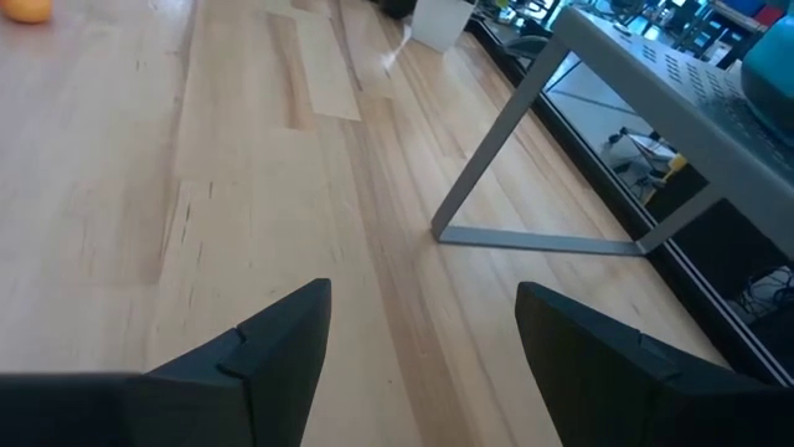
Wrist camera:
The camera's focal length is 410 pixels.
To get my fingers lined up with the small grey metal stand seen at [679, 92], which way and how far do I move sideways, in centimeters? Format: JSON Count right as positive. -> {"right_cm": 8.5}
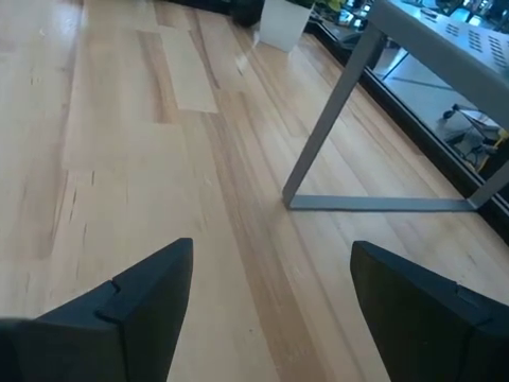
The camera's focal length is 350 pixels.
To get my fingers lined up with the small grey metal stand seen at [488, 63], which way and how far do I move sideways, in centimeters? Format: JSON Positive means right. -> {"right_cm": 8.2}
